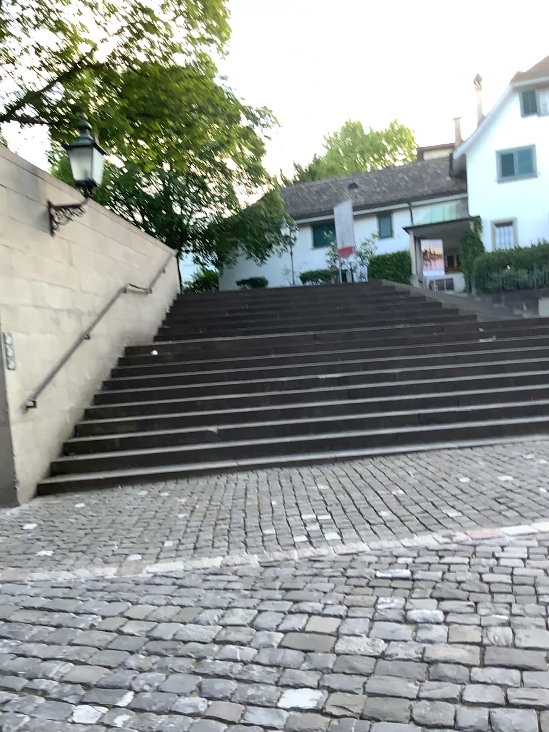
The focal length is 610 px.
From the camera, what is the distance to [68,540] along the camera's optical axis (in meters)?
4.38

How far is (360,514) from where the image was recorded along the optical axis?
441 centimetres

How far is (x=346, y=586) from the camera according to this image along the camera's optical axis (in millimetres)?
3203

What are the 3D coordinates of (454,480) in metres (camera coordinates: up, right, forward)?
(-1.00, 1.48, 4.98)

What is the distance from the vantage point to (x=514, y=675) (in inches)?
88.5

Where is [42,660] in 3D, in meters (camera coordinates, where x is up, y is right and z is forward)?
(-1.33, -1.01, 2.68)

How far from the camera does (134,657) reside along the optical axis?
2654 mm

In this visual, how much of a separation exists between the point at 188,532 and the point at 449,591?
2003mm

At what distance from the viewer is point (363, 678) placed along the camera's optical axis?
7.66ft

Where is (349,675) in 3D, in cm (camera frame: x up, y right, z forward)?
(-123, 29, 236)

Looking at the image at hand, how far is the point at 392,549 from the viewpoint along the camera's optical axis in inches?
146

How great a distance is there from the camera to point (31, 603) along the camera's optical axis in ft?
10.9

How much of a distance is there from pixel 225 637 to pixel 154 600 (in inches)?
25.3

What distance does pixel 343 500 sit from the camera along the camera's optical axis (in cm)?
478
